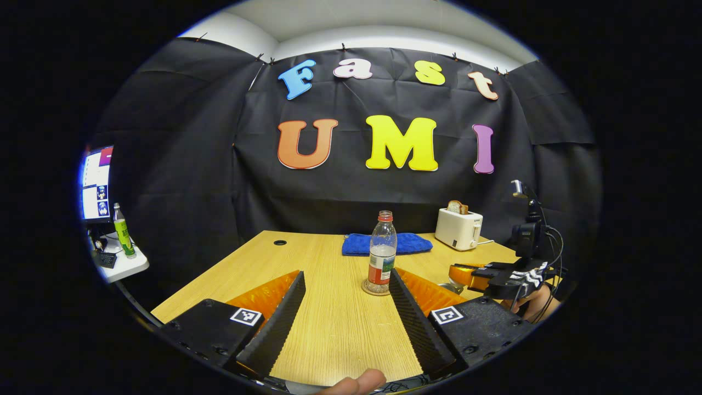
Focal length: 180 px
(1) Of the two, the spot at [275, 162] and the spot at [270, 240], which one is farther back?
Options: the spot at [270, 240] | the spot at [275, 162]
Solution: the spot at [275, 162]
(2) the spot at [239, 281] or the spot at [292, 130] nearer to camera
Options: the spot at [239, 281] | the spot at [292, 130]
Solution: the spot at [239, 281]
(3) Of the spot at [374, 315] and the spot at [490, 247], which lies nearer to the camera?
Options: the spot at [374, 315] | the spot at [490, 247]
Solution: the spot at [374, 315]
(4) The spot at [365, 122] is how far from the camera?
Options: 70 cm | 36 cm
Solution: 70 cm
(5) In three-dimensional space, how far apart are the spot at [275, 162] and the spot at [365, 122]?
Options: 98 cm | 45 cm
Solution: 45 cm
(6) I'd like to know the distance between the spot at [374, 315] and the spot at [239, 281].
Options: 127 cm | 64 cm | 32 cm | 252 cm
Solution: 32 cm
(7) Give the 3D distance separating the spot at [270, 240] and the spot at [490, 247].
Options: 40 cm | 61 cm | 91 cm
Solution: 91 cm
